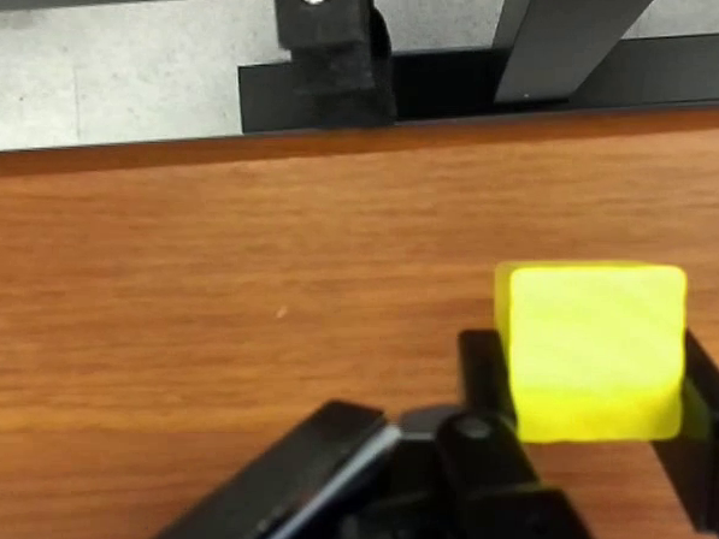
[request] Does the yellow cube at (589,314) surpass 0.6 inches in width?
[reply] Yes.
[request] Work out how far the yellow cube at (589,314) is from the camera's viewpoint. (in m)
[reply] ~0.157 meters.
